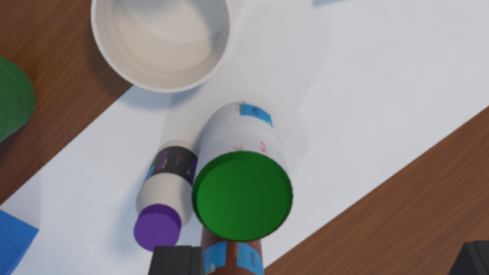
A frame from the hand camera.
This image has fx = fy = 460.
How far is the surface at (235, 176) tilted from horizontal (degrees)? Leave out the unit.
0
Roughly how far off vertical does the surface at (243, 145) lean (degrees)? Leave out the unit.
0
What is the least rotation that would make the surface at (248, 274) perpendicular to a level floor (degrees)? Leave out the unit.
0
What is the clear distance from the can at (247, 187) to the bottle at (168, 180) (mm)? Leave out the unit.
7
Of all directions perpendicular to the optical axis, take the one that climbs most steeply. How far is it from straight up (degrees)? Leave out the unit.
70
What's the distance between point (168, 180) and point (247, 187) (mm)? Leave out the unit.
69
